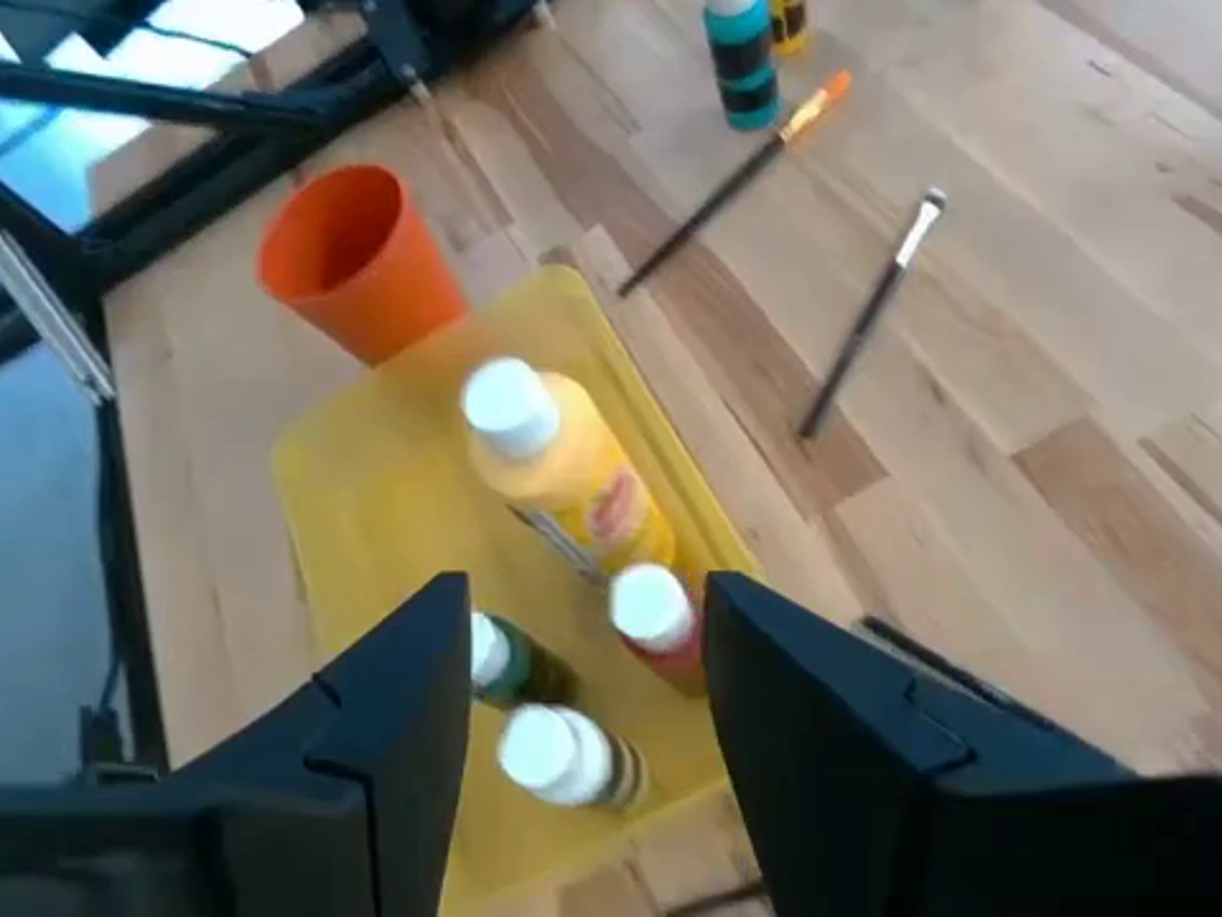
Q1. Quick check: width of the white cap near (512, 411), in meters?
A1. about 0.035 m

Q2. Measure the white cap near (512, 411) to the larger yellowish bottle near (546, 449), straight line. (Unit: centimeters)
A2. about 2.2 cm

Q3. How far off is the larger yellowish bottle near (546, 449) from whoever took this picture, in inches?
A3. about 11.2 in

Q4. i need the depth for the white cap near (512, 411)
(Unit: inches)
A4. about 10.6 in

